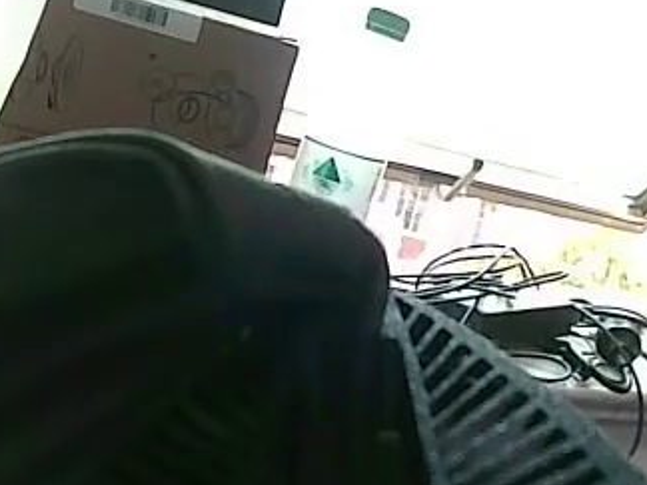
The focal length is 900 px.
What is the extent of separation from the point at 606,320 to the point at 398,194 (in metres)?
0.243

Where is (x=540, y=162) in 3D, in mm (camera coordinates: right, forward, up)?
(251, 1032, 92)

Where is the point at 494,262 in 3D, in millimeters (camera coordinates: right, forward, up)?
(179, 946, -21)

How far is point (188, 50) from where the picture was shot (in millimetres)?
474

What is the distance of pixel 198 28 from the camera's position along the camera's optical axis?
18.68 inches

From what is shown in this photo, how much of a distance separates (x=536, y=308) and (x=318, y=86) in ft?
0.861

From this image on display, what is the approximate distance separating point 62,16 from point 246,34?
10.1cm

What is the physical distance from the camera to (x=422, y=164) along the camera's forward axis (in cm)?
94.2

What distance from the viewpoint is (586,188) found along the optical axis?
1.060 meters

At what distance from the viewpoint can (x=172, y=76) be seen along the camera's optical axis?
474mm

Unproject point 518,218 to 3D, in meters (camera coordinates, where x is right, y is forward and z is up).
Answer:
(0.223, 1.027, 0.027)

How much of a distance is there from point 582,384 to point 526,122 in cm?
35.4

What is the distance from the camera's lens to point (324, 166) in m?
0.631

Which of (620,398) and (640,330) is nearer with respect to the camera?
(620,398)

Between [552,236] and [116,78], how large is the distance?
0.710 meters

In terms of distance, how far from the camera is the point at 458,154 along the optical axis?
0.957m

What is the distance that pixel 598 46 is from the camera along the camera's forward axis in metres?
0.954

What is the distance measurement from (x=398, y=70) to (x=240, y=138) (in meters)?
0.299

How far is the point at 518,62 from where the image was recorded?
926mm
